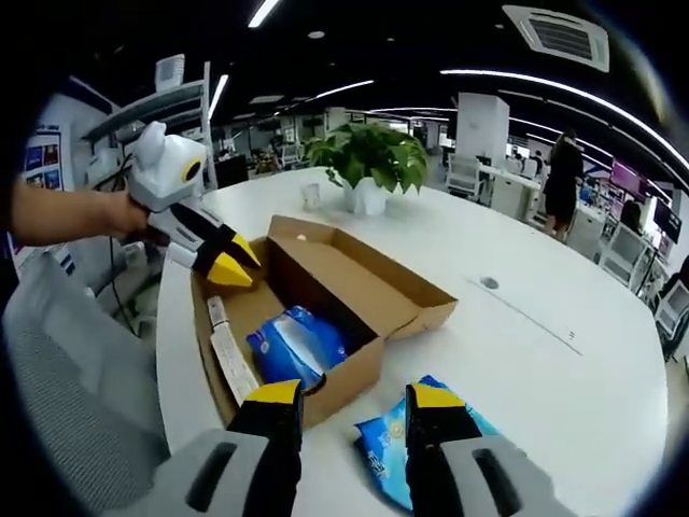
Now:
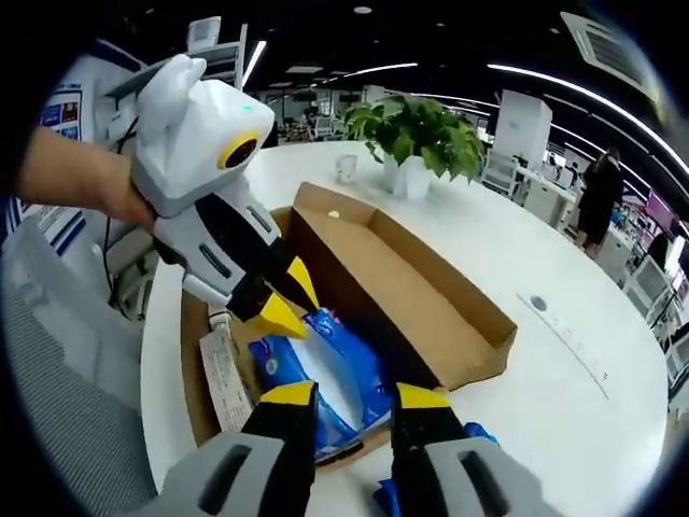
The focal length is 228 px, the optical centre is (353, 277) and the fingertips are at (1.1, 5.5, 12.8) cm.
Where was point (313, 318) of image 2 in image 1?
[292, 312]
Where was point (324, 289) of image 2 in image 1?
[298, 293]
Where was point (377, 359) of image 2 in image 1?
[338, 333]
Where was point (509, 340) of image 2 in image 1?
[449, 309]
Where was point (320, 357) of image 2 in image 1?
[298, 335]
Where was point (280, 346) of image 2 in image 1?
[270, 332]
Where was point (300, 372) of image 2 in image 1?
[285, 346]
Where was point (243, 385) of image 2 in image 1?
[245, 360]
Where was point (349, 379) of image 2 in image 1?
[318, 348]
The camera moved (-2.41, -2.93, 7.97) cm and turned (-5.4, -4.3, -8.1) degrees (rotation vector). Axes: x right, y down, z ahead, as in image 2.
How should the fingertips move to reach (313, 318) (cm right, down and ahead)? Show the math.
Same point in image 1: (292, 312)
Lens distortion: small
With the camera's turn undone = (292, 312) rotated by (5.4, 4.3, 8.1) degrees = (308, 282)
Disparity in y = 282 - 318 = -36 px
Pixels from centre = 282 - 277 = 5 px
Depth = (focal length × move down - pixels from centre × move ahead) / disparity = (228 × (-2.93) - 5 × 7.97) / (-36) = (-668.04 - 39.85) / (-36) = -707.89 / (-36) = 19.7 cm
Right of the camera = (x - centre x) × depth / focal length = (313 - 353) × 19.7 / 228 = -3.5 cm
Down from the camera = (y - centre y) × depth / focal length = (318 - 277) × 19.7 / 228 = 3.5 cm
Offset = (right, down, depth) - fingertips = (-3.5, 3.5, 19.7) - (1.1, 5.5, 12.8) = (-4.6, -2.0, 6.9) cm
If I closed now, would that point be between the fingertips? no
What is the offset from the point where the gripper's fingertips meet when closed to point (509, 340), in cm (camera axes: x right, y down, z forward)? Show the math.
Same point in image 1: (449, 309)
Lens distortion: too large to triangulate
Estimated depth ≈ 19.2 cm
Right of the camera ≈ 16.5 cm
Down from the camera ≈ 6.7 cm
Offset = (right, down, depth) - fingertips = (16.5, 6.7, 19.2) - (1.1, 5.5, 12.8) = (15.4, 1.2, 6.4) cm
If I closed now, would that point be between the fingertips? no
